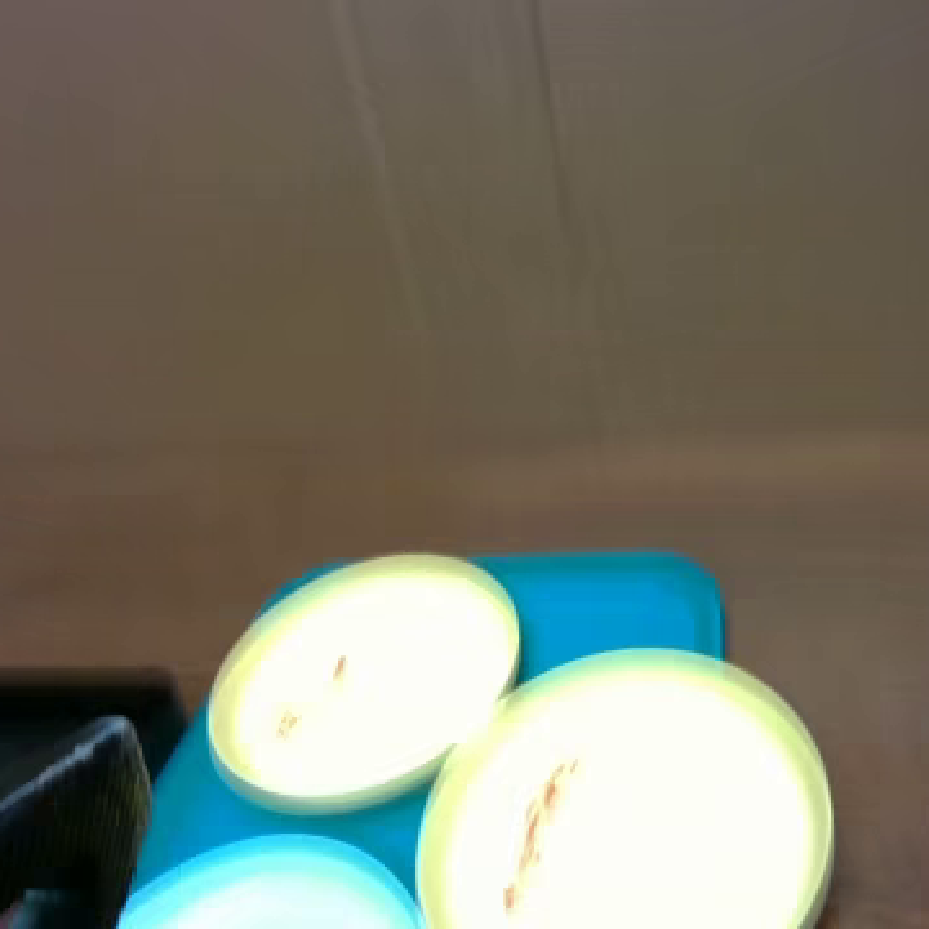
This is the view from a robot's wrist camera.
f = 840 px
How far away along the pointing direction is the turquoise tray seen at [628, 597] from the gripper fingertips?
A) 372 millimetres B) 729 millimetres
A
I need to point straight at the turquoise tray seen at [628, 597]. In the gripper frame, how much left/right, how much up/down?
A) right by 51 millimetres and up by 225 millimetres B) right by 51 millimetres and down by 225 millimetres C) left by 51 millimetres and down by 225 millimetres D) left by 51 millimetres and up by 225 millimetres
B
